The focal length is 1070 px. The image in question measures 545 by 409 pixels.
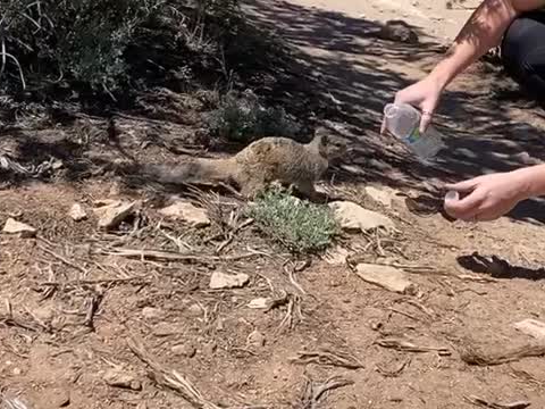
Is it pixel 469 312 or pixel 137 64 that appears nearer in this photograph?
pixel 469 312

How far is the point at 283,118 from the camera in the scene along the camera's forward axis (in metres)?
4.00

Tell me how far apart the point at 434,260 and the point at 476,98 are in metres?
2.98

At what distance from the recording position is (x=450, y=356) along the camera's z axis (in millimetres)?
2756

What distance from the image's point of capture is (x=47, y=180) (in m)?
3.28

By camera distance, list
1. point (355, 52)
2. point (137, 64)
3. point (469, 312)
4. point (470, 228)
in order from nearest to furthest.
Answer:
1. point (469, 312)
2. point (470, 228)
3. point (137, 64)
4. point (355, 52)

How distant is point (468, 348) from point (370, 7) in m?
6.76

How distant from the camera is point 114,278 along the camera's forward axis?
2814 mm

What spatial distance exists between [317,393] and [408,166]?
1792 mm

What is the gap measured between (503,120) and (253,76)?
159 centimetres

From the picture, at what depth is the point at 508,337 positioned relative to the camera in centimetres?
287

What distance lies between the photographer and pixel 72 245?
2933 mm

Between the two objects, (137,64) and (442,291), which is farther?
(137,64)

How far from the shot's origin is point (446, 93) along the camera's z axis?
20.0 feet

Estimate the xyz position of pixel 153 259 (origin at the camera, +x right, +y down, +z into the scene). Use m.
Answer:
(-0.33, 0.15, 2.93)

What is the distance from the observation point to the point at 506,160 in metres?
4.83

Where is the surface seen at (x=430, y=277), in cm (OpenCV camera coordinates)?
(46, 21, 313)

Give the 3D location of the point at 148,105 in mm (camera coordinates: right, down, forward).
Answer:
(-464, -371, 3993)

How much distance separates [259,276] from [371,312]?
0.32 meters

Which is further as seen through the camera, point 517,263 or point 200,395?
point 517,263

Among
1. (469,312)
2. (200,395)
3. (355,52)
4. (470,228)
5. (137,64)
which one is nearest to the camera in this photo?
(200,395)

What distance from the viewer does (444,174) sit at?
426 centimetres

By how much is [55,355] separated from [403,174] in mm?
1891
